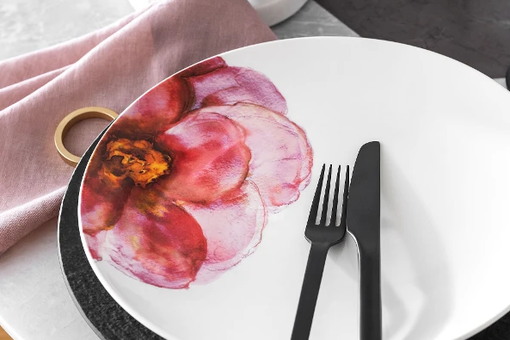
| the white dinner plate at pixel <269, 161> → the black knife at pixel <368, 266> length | 13.3 centimetres. |
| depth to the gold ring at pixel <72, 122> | 76.7 centimetres. |
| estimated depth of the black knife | 61.0 centimetres. |
